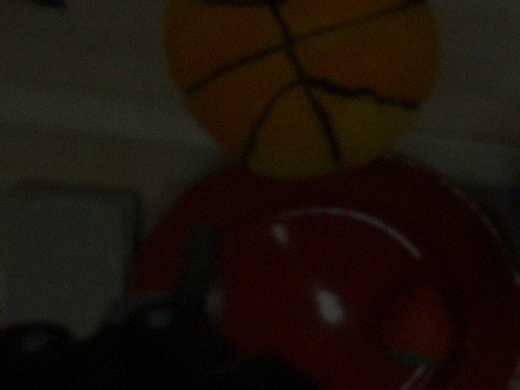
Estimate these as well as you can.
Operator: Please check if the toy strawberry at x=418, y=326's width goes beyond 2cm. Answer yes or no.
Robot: yes
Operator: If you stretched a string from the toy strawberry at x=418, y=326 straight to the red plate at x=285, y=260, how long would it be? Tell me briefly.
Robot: Looks like 9.2cm.
